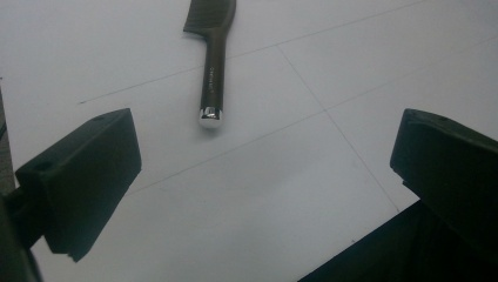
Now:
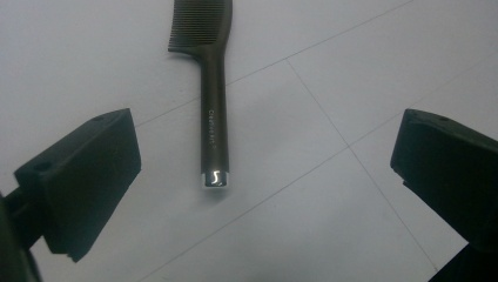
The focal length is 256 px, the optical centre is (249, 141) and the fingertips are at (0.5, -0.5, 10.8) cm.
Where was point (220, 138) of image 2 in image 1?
[217, 87]
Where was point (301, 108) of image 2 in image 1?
[286, 80]
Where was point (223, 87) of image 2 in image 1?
[223, 58]
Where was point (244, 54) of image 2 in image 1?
[243, 39]
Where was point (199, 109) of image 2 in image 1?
[203, 73]
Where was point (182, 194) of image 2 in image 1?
[183, 131]
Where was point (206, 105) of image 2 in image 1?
[208, 67]
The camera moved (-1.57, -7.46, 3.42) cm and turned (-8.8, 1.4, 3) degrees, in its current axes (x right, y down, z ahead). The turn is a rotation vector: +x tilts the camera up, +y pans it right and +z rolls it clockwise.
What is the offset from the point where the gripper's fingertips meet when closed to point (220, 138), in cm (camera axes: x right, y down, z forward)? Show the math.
Match in image 1: (217, 87)
Lens distortion: small
Corrected for the turn = (217, 87) rotated by (8.8, -1.4, -3) degrees = (205, 46)
Shift in y = 46 - 138 = -92 px
Pixels from centre = 46 - 141 = -95 px
Depth = (focal length * move down - pixels from centre * move ahead) / shift = (256 * (-7.46) - (-95) * 3.42) / (-92) = (-1909.76 - (-324.9)) / (-92) = -1584.86 / (-92) = 17.2 cm
Right of the camera = (x - centre x) * depth / focal length = (220 - 249) * 17.2 / 256 = -1.9 cm
Down from the camera = (y - centre y) * depth / focal length = (138 - 141) * 17.2 / 256 = -0.2 cm
Offset = (right, down, depth) - fingertips = (-1.9, -0.2, 17.2) - (0.5, -0.5, 10.8) = (-2.4, 0.3, 6.4) cm
Between the fingers? no
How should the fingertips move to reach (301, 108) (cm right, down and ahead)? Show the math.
Match in image 1: (286, 80)
Lens distortion: small
Corrected for the turn = (286, 80) rotated by (8.8, -1.4, -3) degrees = (277, 35)
Shift in y = 35 - 108 = -73 px
Pixels from centre = 35 - 141 = -106 px
Depth = (focal length * move down - pixels from centre * move ahead) / shift = (256 * (-7.46) - (-106) * 3.42) / (-73) = (-1909.76 - (-362.52)) / (-73) = -1547.24 / (-73) = 21.2 cm
Right of the camera = (x - centre x) * depth / focal length = (301 - 249) * 21.2 / 256 = 4.3 cm
Down from the camera = (y - centre y) * depth / focal length = (108 - 141) * 21.2 / 256 = -2.7 cm
Offset = (right, down, depth) - fingertips = (4.3, -2.7, 21.2) - (0.5, -0.5, 10.8) = (3.8, -2.2, 10.4) cm
Between the fingers? no
